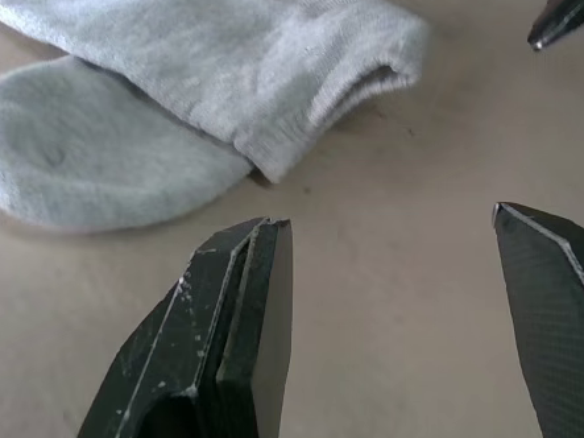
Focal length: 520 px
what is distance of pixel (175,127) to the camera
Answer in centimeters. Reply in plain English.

Seen from the camera, pixel (175,127) lies at a depth of 17.7 cm.

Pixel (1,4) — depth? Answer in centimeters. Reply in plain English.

Relative to the camera, pixel (1,4) sits at a depth of 19.8 cm.

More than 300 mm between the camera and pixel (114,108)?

nope

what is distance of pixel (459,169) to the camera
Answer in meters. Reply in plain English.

The z-distance from the camera to pixel (459,169) is 0.190 m.

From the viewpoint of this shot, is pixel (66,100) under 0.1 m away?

nope

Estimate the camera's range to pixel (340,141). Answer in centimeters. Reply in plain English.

The distance between the lens and pixel (340,141) is 19.0 cm.

